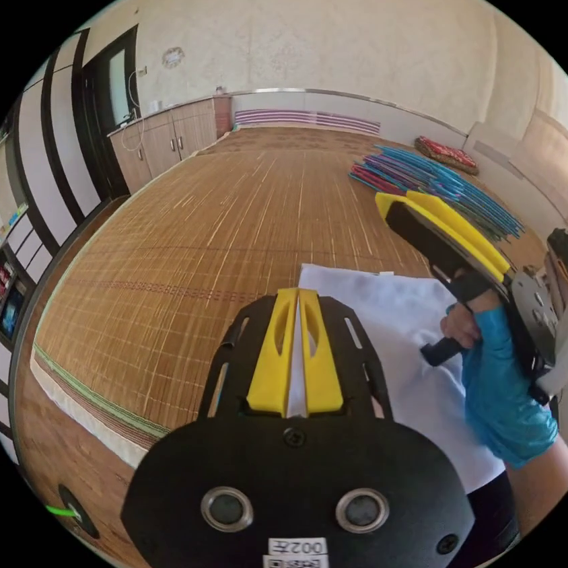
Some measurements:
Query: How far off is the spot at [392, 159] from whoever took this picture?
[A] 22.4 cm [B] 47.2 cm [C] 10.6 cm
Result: B
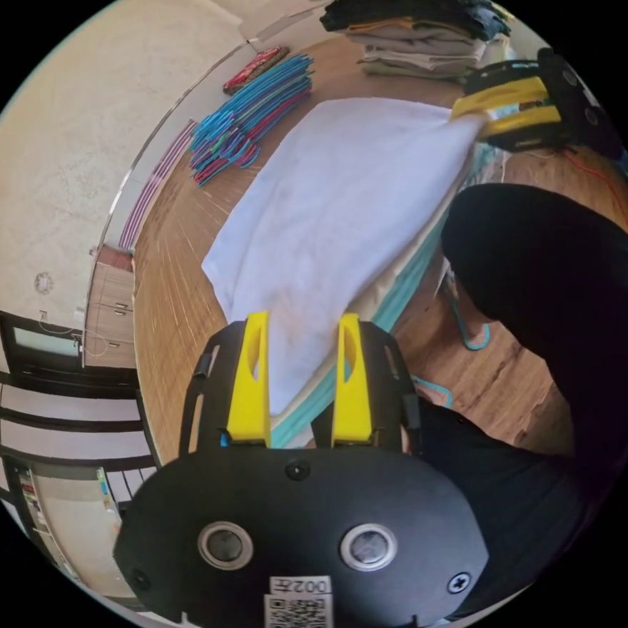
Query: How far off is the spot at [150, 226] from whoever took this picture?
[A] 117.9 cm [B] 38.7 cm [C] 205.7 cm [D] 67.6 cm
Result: A
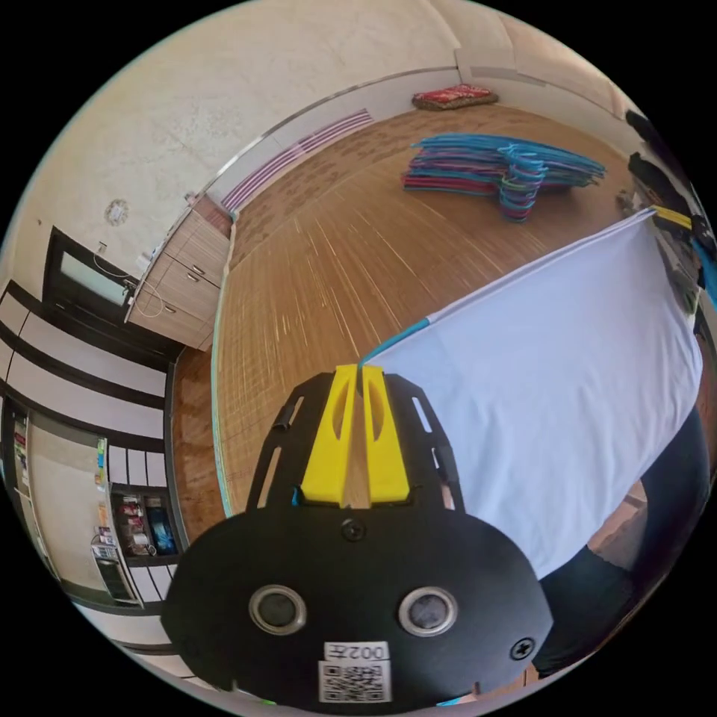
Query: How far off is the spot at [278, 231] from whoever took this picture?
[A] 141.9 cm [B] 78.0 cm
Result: B
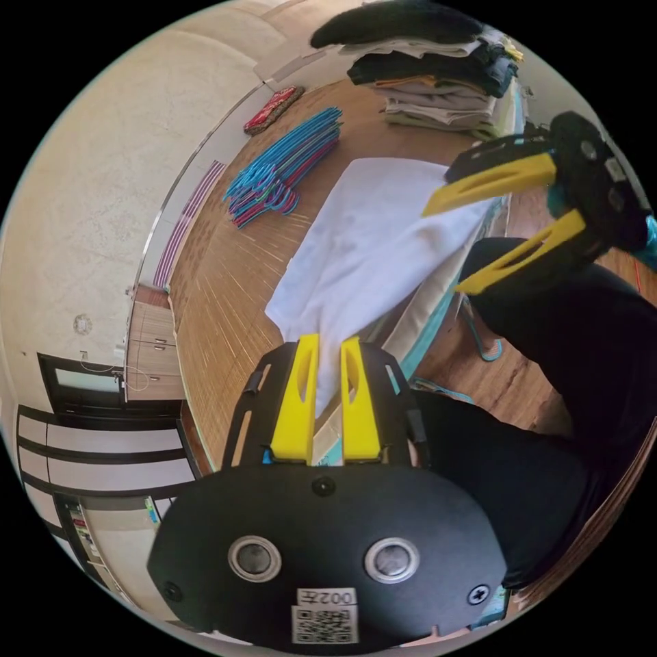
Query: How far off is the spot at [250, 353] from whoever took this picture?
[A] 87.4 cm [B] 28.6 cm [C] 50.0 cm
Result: C
